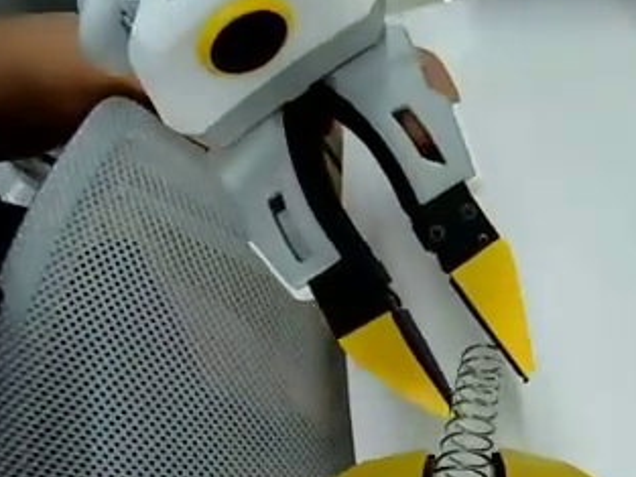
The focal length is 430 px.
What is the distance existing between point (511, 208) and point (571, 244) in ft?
0.149

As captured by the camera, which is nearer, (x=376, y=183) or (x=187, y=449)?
(x=187, y=449)

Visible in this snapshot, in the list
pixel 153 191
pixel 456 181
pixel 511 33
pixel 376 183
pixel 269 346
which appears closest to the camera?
pixel 456 181

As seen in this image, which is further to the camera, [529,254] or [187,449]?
[529,254]

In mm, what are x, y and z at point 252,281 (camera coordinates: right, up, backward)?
(-38, -23, -245)

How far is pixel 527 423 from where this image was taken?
0.576ft

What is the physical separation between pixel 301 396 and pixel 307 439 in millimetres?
25

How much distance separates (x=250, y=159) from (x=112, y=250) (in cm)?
9.4

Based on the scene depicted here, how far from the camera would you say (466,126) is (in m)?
0.296

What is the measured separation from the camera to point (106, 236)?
185 mm

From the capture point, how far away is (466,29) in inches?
14.55

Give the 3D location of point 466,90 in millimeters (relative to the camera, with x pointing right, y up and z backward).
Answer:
(113, 122, -318)

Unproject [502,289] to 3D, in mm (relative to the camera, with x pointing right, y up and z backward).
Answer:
(63, -17, -137)

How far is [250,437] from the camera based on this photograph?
0.208 m

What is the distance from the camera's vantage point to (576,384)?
173 mm

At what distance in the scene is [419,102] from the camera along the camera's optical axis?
0.429ft

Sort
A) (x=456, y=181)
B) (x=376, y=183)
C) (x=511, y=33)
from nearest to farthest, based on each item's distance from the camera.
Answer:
(x=456, y=181) < (x=376, y=183) < (x=511, y=33)

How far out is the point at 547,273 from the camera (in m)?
0.211

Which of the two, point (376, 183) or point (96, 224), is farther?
point (376, 183)

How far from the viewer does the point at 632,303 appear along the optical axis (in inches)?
7.04

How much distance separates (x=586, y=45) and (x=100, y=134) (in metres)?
0.370

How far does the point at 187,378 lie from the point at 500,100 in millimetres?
283

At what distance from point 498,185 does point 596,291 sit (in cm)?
9.4
